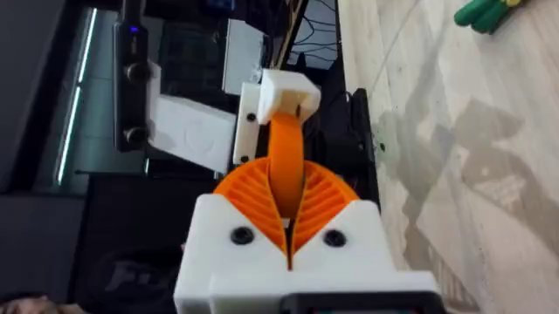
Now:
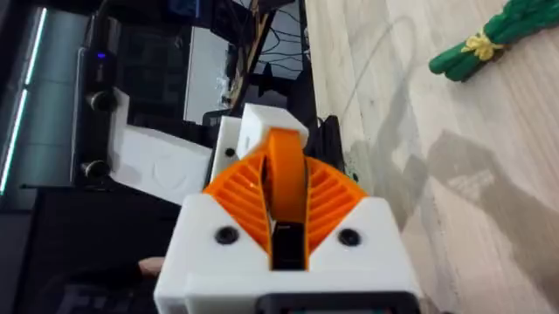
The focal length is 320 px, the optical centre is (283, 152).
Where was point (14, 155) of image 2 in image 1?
[70, 146]
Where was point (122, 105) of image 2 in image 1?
[155, 75]
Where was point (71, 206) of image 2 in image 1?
[118, 190]
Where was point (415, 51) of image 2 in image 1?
[442, 12]
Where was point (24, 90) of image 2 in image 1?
[78, 87]
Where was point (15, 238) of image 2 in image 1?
[72, 219]
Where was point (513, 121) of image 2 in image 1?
[544, 67]
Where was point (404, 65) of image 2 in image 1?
[434, 31]
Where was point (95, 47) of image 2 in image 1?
[128, 21]
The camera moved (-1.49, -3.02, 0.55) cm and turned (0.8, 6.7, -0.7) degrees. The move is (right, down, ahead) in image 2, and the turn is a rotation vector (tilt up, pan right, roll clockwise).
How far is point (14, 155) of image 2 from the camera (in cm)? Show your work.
In image 1: (70, 146)
Lens distortion: small
Without the rotation = (70, 146) rotated by (-0.8, -6.7, 0.7) degrees = (11, 147)
Disparity in y = 147 − 155 = -8 px, too small to triangulate
Estimated depth ≈ 132.6 cm
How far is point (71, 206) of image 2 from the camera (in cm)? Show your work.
In image 1: (118, 190)
Lens distortion: small
Without the rotation = (118, 190) rotated by (-0.8, -6.7, 0.7) degrees = (66, 195)
Disparity in y = 195 − 206 = -11 px
Pixels from centre = 195 − 152 = 43 px
Depth = (focal length × move down − pixels from centre × move ahead) ÷ disparity = (320 × (-3.02) − 43 × 0.55) ÷ (-11) = (-966.4 − 23.65) ÷ (-11) = -990.05 ÷ (-11) = 90.0 cm
